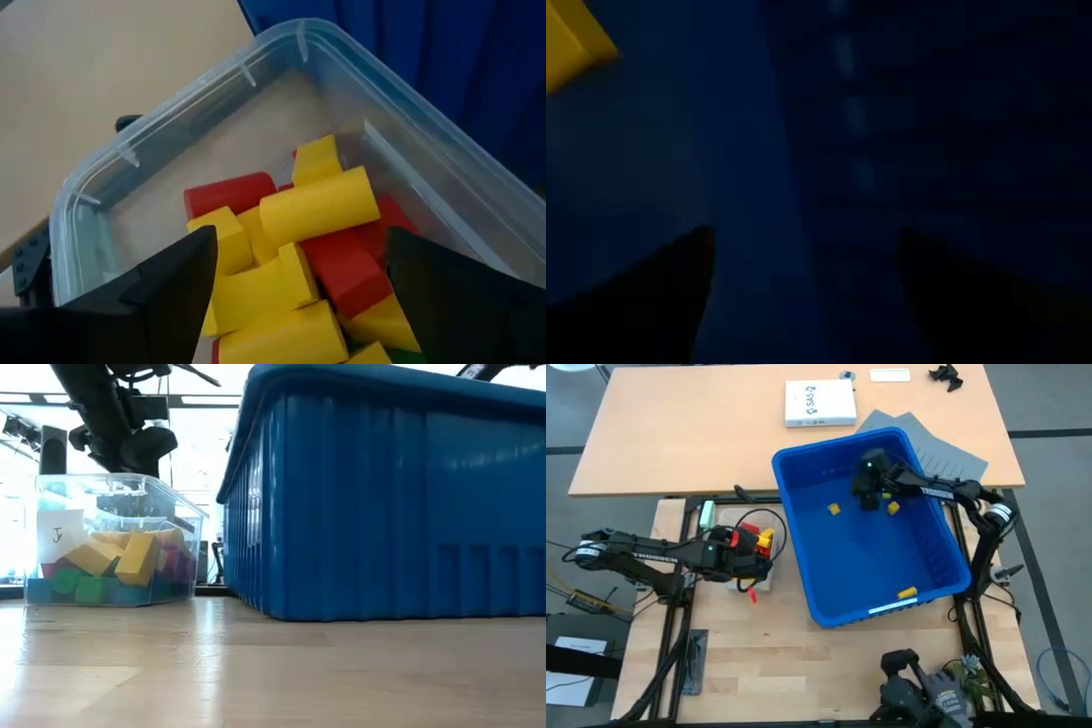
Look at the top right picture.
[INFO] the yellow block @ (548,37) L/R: Left
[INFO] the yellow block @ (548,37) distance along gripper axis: 4.8 centimetres
